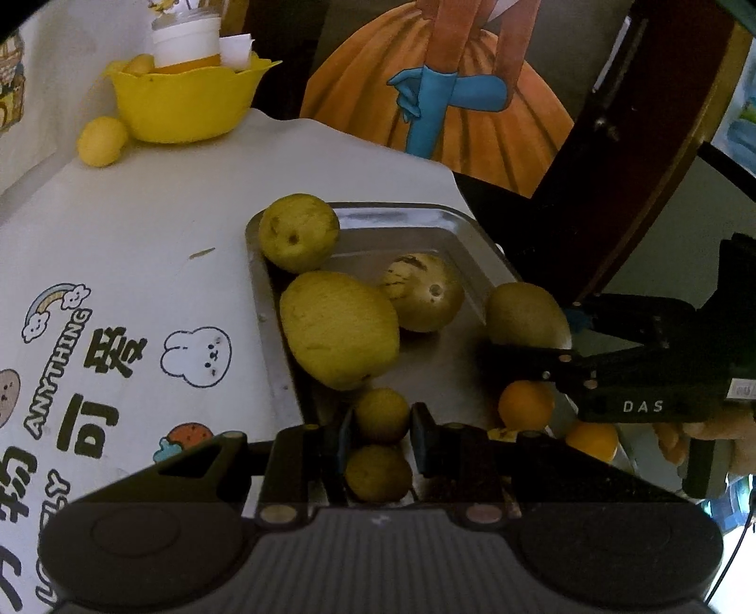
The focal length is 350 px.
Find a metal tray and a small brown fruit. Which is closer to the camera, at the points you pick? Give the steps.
Metal tray: at (416, 227), depth ≈ 30.2 cm
Small brown fruit: at (381, 416), depth ≈ 14.4 cm
Depths: 14.4 < 30.2
Answer: small brown fruit
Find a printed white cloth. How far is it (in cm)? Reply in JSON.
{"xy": [141, 264], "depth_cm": 19.2}
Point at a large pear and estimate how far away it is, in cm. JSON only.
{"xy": [338, 328], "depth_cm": 15.1}
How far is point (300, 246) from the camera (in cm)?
19.4
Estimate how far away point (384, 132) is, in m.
0.665
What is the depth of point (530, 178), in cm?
75.5
